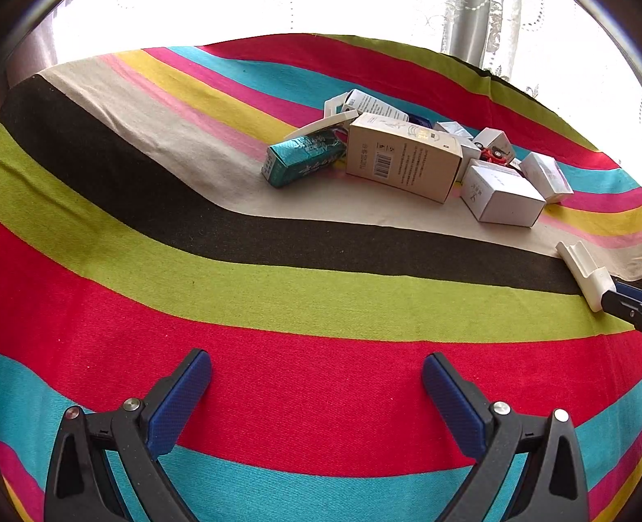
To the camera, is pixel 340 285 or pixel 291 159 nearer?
pixel 340 285

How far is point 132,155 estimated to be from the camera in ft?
0.381

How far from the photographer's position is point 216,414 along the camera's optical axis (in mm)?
88

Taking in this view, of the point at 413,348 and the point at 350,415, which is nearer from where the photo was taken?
the point at 350,415

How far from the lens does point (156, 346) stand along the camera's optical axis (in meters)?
0.102

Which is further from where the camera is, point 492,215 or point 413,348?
point 492,215

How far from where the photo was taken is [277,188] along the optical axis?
19.5 cm

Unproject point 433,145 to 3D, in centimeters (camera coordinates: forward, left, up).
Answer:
(16.8, -8.7, 9.1)

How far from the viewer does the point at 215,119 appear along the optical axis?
17.9 centimetres

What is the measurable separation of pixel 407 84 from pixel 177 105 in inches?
10.86

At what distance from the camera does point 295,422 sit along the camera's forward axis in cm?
9.0

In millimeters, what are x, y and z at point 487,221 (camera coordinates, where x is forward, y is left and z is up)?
(185, -145, 37)

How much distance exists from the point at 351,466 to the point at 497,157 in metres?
0.316

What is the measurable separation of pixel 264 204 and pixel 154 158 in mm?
88

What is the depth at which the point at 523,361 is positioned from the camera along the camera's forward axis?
4.08 inches

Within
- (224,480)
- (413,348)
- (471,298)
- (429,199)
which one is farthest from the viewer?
(429,199)

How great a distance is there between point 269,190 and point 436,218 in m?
0.133

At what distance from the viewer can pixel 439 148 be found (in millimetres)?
166

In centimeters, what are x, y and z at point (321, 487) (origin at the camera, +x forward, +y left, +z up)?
(7.0, 0.0, -9.0)

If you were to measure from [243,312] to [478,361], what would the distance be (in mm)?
127

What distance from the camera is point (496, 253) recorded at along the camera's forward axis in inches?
6.31

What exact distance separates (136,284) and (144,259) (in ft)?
0.055

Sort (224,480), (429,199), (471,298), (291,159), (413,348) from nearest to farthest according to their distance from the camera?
(224,480) < (413,348) < (471,298) < (291,159) < (429,199)
